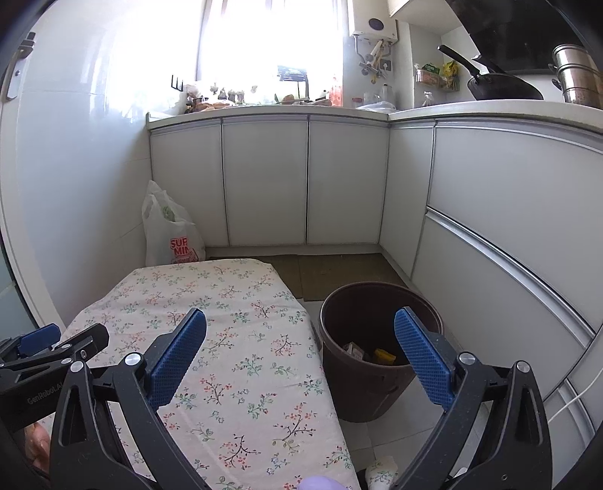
Check whether the brown trash bin located at (362, 392) lies at a greater depth than point (369, 219). Yes or no?
Answer: No
Depth reading at the white plastic bag located at (170, 238)?
Answer: Roughly 92.9 cm
I'd like to know the distance between the white plastic bag located at (170, 238) and point (363, 353).
Answer: Roughly 90.1 cm
Point (347, 399) is how far from the camera?
Answer: Roughly 40.6 cm
Point (484, 278) — depth?
Answer: Roughly 47.5 cm
What's the depth of point (240, 394) in this frame?
Answer: Roughly 29.8 cm
Out of point (363, 353) and point (345, 143), which is closer in?
Answer: Point (363, 353)
